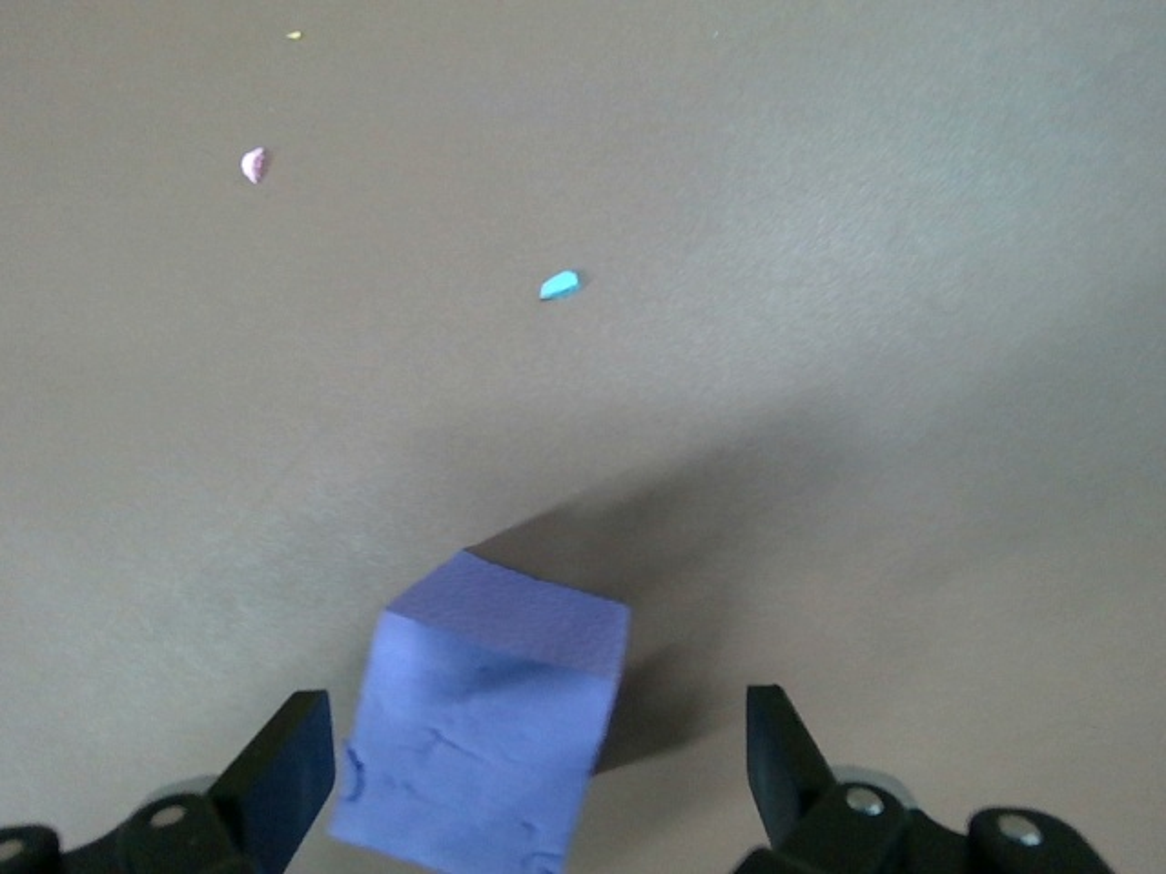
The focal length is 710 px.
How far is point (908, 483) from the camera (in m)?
0.205
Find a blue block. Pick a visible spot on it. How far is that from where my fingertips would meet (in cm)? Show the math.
Where the fingertips would meet: at (540, 696), depth ≈ 16.4 cm
Blue block: at (496, 663), depth ≈ 16.6 cm
Ahead = object depth - fingertip depth = 16.6 - 16.4 = 0.2 cm
Right of the fingertips ≈ -1.1 cm
Down from the fingertips ≈ -0.7 cm
Total distance = √(ahead² + right² + down²) = √(0.2² + (-1.1)² + (-0.7)²) = 1.3 cm
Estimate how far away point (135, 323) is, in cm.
23.7
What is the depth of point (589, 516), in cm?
22.0
